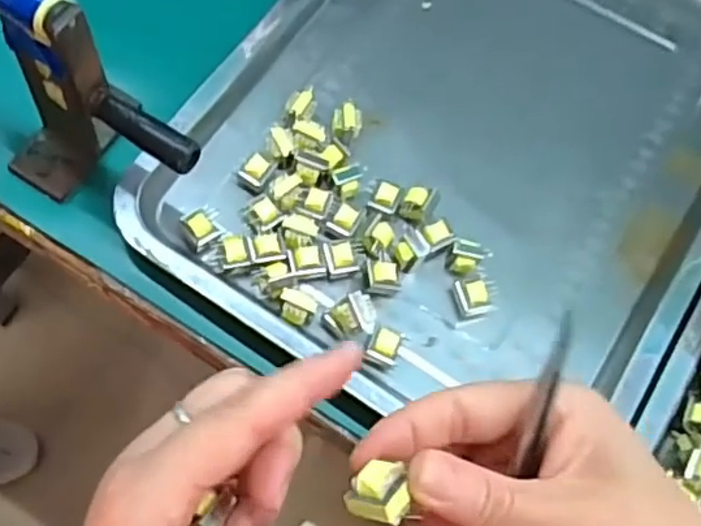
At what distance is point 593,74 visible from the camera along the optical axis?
0.505 meters

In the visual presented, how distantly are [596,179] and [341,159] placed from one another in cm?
15.6

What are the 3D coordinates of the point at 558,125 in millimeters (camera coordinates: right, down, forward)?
(127, -85, 491)

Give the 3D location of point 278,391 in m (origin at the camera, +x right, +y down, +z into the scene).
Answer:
(-0.023, 0.040, 0.224)

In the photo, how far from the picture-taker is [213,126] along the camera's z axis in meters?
0.440

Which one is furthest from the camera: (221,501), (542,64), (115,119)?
(542,64)

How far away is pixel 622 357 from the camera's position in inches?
16.29

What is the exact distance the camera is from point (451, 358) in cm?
40.7

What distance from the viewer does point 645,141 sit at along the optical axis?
1.592 ft

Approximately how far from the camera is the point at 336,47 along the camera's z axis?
48.4 centimetres

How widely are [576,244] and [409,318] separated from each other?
0.362ft

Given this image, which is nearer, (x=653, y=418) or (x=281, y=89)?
(x=653, y=418)

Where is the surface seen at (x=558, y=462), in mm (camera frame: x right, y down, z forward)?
(68, 67, 255)

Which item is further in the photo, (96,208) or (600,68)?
(600,68)

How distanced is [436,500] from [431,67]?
334 mm

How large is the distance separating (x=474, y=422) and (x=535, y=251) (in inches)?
8.17

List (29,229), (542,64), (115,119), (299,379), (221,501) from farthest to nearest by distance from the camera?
(542,64) > (29,229) > (115,119) > (221,501) > (299,379)

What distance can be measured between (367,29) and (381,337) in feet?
0.706

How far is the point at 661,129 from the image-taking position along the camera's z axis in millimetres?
492

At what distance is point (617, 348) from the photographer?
41.9 centimetres

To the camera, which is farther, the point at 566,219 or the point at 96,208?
the point at 566,219

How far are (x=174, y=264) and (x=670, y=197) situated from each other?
29.6 cm

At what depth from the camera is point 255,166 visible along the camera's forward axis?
0.423m
